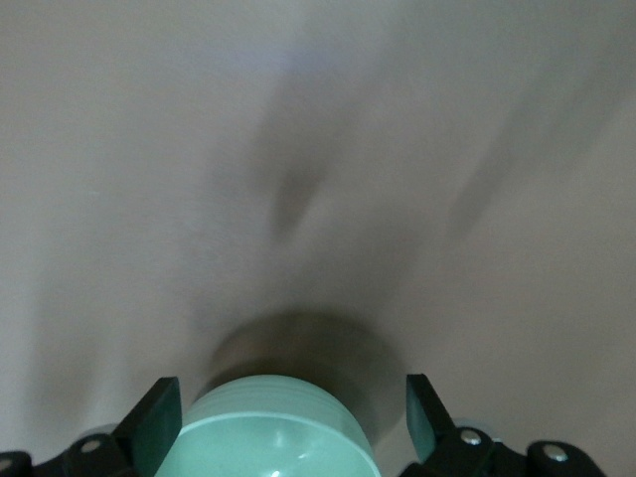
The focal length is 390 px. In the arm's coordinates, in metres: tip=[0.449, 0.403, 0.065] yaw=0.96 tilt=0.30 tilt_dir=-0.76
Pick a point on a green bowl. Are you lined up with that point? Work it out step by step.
Green bowl: at (259, 426)
Where the gripper would land: (305, 295)
Error right in the image ~ -0.032 m
Error up in the image ~ -0.093 m
Image right, in the arm's axes = (cos(yaw), sin(yaw)) = (cos(0.96), sin(0.96)) = (0.574, 0.819)
Image up, in the arm's axes = (-sin(yaw), cos(yaw)) = (-0.819, 0.574)
Move = error right * image right + error up * image up = -0.032 * (0.574, 0.819) + (-0.093) * (-0.819, 0.574) = (0.058, -0.080) m
New position = tip + move = (0.449, 0.403) + (0.058, -0.080) = (0.507, 0.323) m
Distance to move = sqrt(0.058**2 + (-0.080)**2) = 0.099 m
Lined up (within 0.02 m)? 0.099 >= 0.02, so no
